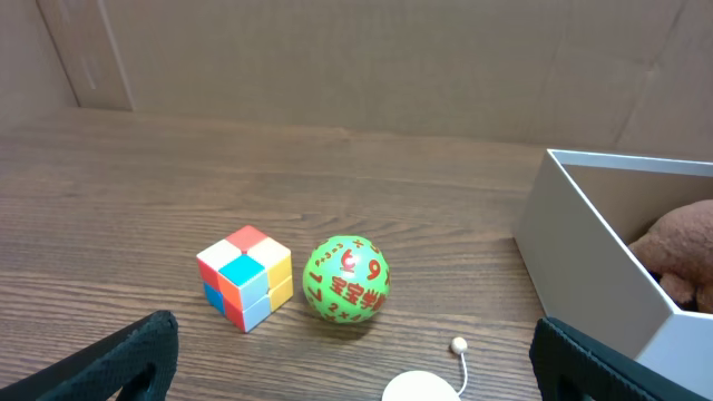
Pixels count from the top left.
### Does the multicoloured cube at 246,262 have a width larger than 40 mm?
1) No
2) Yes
2) Yes

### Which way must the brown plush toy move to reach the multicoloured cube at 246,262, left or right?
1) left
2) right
1) left

